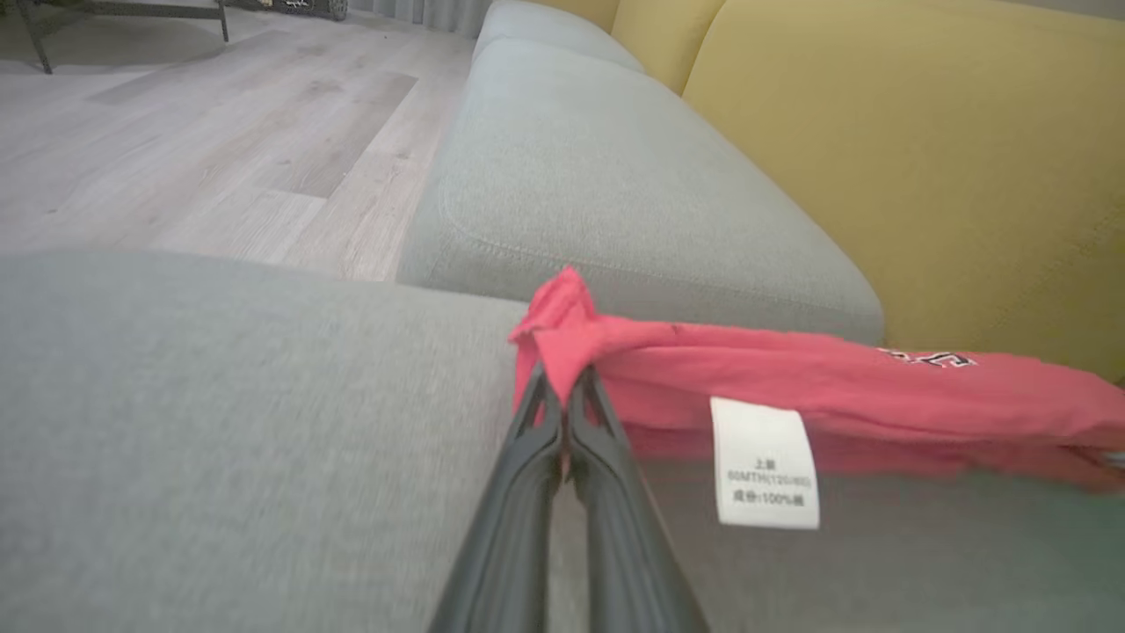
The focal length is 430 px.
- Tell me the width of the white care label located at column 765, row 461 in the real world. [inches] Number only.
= 1.0
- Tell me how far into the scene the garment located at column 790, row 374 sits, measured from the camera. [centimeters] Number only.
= 12.6
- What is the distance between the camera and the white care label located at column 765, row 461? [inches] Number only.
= 4.3
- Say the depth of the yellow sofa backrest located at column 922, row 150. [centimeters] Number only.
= 53.2
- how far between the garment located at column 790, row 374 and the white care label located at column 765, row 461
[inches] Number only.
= 1.2
